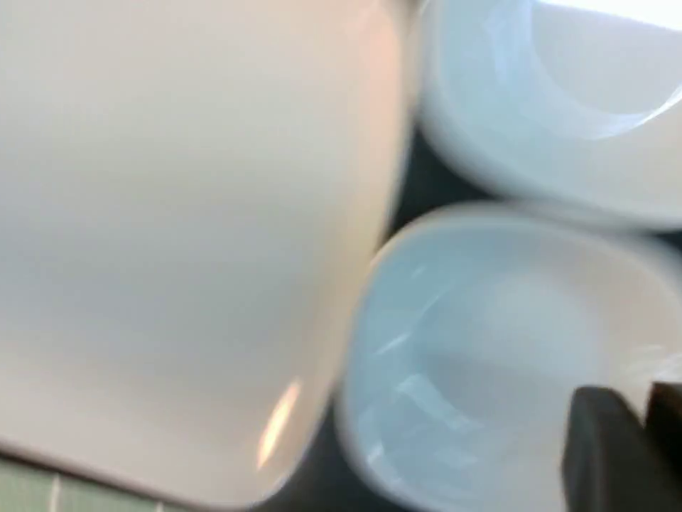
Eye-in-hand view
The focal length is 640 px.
* **the spot at pixel (198, 230) depth (centimetres):** 24.8
* **estimated depth of the spot at pixel (458, 363) (centimetres):** 24.5
* **distance from camera to the spot at pixel (28, 399) (centimetres):** 26.8
* **viewer distance to the spot at pixel (219, 384) (centimetres):** 25.9
* **line length the spot at pixel (198, 230) to the spot at pixel (423, 355) (centimetres):** 9.7
* **the spot at pixel (317, 188) observed depth (centimetres):** 23.9
